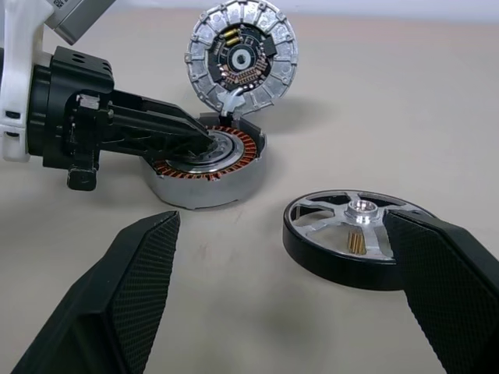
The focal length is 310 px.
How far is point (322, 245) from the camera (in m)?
0.155
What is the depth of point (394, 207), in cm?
18.3
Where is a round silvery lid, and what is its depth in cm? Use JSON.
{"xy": [242, 56], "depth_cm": 25.0}
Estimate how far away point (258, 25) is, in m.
0.239
